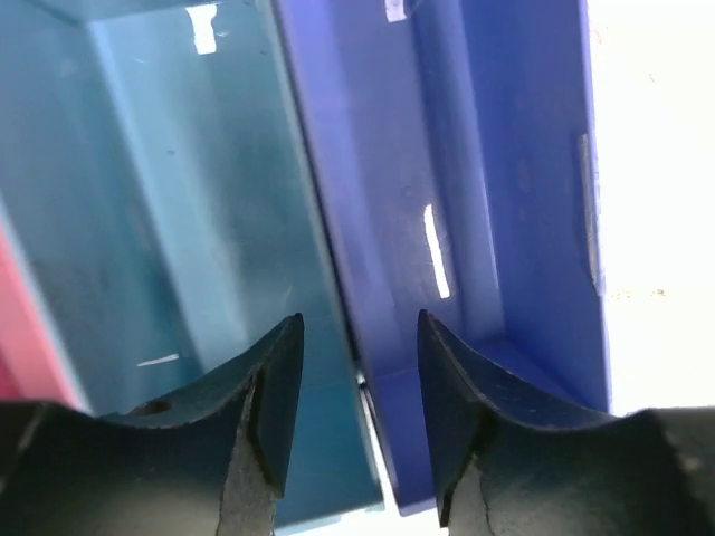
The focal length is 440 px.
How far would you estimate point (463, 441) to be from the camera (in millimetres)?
82

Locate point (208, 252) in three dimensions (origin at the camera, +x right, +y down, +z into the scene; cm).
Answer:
(-6.5, -0.7, 18.2)

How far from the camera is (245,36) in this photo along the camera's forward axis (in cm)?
16.3

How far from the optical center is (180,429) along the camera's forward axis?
0.175 feet

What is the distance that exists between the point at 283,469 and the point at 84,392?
0.195 feet

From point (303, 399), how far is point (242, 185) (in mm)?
96

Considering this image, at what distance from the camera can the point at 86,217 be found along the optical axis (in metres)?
0.141

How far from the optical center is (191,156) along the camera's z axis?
0.564ft

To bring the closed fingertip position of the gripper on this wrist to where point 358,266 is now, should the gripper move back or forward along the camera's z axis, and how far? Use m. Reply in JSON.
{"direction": "forward", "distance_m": 0.041}

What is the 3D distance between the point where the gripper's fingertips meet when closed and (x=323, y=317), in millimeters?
48

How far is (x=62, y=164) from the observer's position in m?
0.135

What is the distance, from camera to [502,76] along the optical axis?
154 mm

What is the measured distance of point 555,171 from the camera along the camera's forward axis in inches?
5.33

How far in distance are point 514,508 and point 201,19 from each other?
7.08 inches

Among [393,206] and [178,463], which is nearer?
[178,463]

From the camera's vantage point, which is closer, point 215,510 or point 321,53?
point 215,510

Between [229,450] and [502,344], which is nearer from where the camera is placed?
[229,450]

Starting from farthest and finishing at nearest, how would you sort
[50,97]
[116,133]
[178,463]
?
[116,133] → [50,97] → [178,463]

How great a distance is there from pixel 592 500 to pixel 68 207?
0.152 m

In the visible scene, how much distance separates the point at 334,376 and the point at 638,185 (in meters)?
0.161

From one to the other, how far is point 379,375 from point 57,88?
0.541 feet

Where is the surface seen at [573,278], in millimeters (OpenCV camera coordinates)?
(66, 3, 138)

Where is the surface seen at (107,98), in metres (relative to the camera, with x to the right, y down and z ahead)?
(-0.096, -0.064, 0.162)

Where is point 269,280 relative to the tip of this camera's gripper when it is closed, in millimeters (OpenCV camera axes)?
(-38, -14, 38)

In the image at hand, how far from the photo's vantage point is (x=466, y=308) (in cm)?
20.0

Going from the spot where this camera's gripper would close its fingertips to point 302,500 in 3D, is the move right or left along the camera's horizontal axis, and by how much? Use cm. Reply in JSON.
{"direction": "left", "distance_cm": 1.8}

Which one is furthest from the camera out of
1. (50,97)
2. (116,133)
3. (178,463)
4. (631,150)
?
(631,150)
